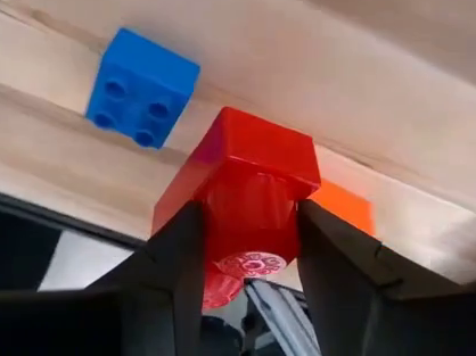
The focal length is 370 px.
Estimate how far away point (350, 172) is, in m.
0.175
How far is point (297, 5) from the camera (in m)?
0.121
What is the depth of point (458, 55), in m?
0.126
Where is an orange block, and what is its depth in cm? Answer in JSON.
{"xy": [344, 204], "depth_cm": 17.3}
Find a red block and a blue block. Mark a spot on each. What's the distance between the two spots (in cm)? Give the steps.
Red block: pixel (248, 173), depth ≈ 9.8 cm
Blue block: pixel (147, 76), depth ≈ 12.5 cm
Offset across the image ≈ 4.5 cm
Depth offset = 12.5 - 9.8 = 2.7 cm
Straight-line distance = sqrt(offset across the image^2 + depth offset^2) = sqrt(4.5^2 + 2.7^2) = 5.2 cm
